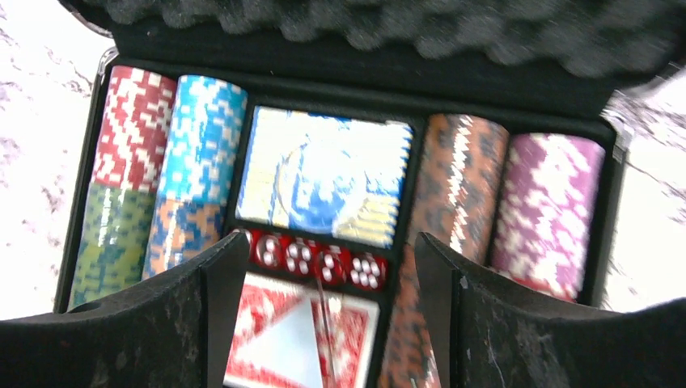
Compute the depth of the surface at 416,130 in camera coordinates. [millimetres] 187
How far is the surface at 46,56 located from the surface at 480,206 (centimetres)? 32
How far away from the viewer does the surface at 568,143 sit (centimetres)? 16
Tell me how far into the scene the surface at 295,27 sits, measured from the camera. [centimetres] 17
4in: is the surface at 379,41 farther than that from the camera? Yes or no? Yes
